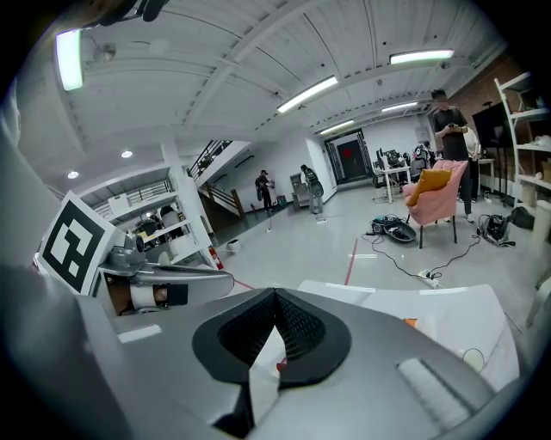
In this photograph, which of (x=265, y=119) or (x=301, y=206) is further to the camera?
(x=301, y=206)

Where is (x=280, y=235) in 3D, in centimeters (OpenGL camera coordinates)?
(11.4, -24.7, -292.0)

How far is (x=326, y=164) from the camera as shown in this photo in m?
5.115

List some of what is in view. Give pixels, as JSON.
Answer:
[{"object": "table", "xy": [465, 321]}]

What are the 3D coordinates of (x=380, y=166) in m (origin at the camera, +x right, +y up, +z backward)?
(2.650, 1.455, -2.589)

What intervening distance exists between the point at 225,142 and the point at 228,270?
483.4 centimetres

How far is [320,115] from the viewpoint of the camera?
3.325m

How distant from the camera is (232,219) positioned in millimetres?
5336

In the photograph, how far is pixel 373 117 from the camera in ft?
10.559

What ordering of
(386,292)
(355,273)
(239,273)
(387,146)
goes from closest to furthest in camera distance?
(386,292)
(355,273)
(239,273)
(387,146)

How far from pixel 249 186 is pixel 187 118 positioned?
3.912m

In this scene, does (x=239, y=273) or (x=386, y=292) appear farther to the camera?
(x=239, y=273)

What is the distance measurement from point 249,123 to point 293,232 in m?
2.979

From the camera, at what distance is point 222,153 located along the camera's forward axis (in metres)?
4.347

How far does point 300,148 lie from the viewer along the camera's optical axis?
3984 millimetres

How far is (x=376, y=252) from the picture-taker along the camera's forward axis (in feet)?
4.165

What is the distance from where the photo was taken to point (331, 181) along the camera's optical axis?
17.320 feet

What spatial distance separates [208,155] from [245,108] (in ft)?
12.070
